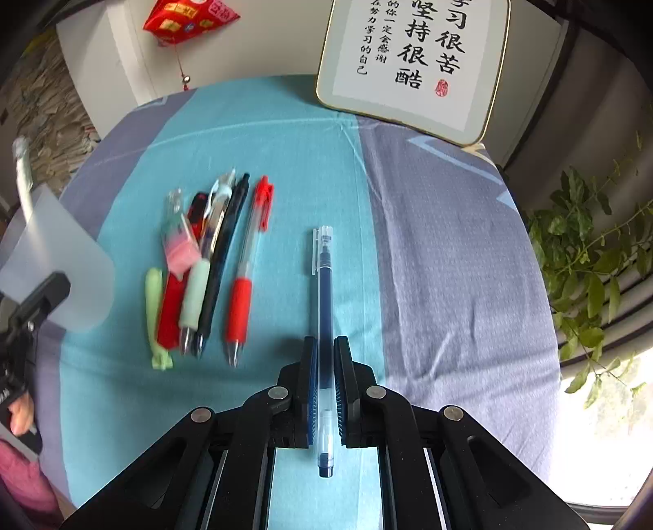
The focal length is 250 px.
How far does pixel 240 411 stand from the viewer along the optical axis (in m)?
0.070

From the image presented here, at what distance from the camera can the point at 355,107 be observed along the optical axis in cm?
22.9

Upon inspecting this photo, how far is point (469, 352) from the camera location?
0.425 feet

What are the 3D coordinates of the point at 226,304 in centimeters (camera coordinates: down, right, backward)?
(1.5, -5.9, -14.2)

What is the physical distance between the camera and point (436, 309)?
0.143 m

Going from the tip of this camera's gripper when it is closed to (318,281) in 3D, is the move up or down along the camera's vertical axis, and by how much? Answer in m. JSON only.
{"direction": "up", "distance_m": 0.035}

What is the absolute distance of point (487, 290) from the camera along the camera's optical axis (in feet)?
0.486

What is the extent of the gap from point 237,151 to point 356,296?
0.174 metres

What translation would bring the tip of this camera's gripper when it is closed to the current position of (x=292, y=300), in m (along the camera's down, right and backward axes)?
(-0.024, -0.020, -0.015)

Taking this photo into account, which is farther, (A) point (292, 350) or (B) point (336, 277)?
(B) point (336, 277)

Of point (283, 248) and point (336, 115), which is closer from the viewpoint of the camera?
point (283, 248)

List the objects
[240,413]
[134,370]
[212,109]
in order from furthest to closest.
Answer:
[212,109]
[134,370]
[240,413]

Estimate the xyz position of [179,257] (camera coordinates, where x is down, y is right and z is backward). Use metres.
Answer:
(-0.012, -0.083, -0.127)

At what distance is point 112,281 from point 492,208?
0.326 m

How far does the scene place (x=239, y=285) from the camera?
138 millimetres

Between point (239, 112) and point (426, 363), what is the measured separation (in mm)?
318

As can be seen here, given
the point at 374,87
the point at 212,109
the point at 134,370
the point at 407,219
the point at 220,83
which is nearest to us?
the point at 134,370

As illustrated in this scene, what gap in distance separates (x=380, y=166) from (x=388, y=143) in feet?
0.129

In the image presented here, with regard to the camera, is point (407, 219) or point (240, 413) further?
point (407, 219)

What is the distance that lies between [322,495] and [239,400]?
69 mm

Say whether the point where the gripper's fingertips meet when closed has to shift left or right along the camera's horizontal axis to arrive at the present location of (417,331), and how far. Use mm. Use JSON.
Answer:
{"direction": "right", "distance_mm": 52}

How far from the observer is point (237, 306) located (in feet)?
0.437

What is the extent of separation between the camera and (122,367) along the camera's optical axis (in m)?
0.119

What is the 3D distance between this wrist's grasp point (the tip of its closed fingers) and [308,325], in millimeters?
17

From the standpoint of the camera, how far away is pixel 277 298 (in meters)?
0.145

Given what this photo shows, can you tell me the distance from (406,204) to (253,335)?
0.464 feet

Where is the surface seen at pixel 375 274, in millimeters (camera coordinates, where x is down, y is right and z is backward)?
(-2, 31, -152)
